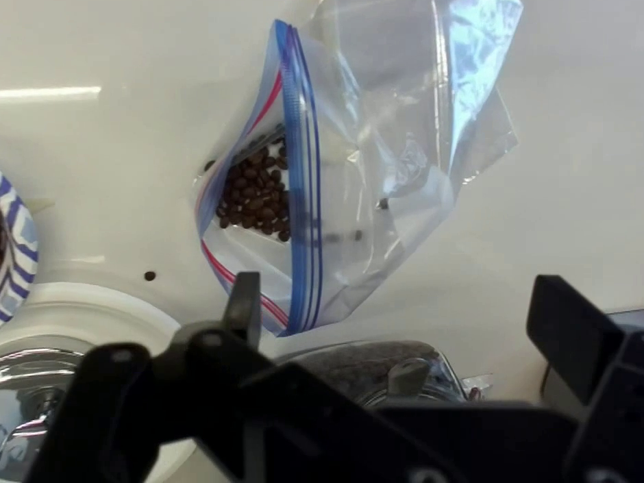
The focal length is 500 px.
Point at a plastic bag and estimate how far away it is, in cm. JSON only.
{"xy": [376, 86], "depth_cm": 35.9}
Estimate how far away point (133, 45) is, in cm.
31.1
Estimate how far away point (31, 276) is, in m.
0.312
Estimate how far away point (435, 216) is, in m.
0.291
